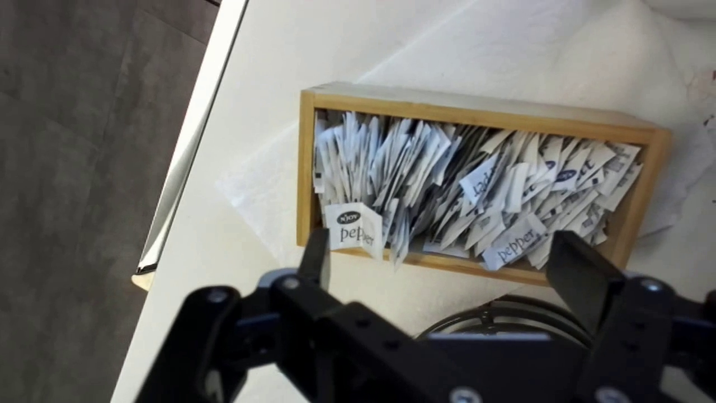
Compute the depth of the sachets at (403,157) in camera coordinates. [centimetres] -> around 21.1 cm
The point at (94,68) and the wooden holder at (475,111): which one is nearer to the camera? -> the wooden holder at (475,111)
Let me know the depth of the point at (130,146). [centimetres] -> around 122.0 cm
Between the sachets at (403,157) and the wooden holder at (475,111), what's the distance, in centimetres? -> around 4.1 cm
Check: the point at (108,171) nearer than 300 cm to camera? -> yes
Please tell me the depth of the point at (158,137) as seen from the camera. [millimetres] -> around 1192 mm
